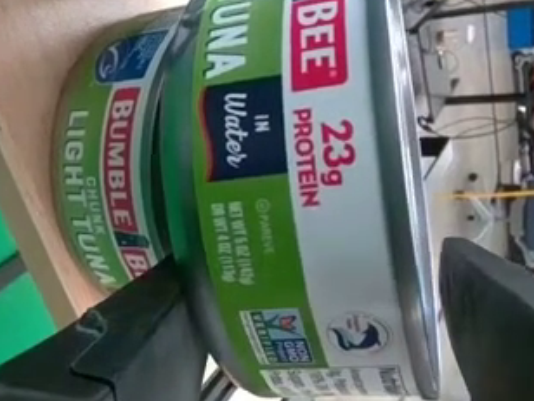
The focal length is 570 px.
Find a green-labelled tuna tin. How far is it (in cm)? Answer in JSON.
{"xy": [106, 181], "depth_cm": 11.4}
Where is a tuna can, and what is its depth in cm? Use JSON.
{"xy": [292, 160], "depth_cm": 8.6}
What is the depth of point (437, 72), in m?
3.128
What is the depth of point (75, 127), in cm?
12.0
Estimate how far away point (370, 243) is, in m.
0.085
